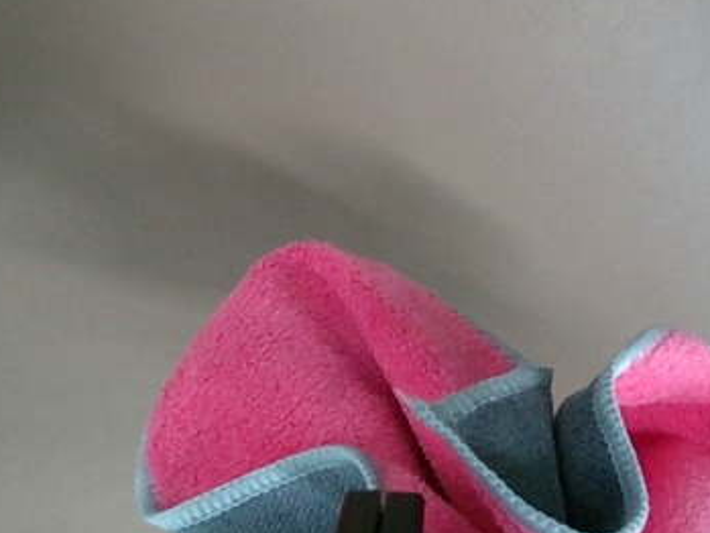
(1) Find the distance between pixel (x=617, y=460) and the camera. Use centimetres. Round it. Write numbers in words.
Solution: seventeen centimetres
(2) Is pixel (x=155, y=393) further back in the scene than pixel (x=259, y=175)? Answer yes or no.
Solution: yes
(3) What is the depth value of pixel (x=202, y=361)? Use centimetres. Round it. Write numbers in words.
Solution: twenty-two centimetres
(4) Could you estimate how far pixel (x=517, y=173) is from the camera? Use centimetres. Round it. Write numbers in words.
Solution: forty-four centimetres
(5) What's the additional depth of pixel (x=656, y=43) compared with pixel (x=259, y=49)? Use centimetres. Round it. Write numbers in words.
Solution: six centimetres
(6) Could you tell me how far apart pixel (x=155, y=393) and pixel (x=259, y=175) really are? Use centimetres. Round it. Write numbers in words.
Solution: fifteen centimetres
